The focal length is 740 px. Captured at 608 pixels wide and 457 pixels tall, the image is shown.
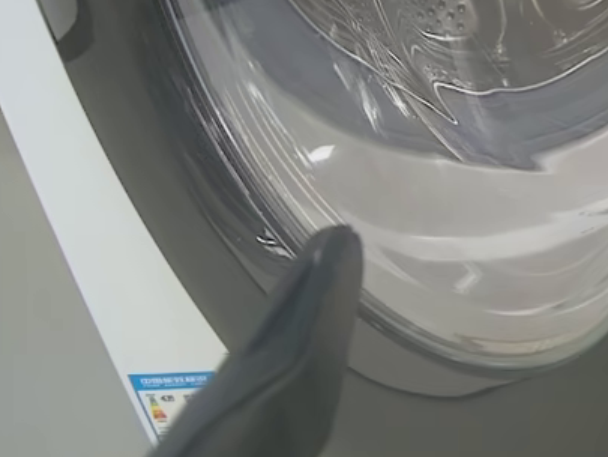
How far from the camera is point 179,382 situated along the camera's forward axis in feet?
2.02

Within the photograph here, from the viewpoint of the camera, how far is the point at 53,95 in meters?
0.47

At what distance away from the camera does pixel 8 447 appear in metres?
0.78

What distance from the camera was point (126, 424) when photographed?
29.74 inches
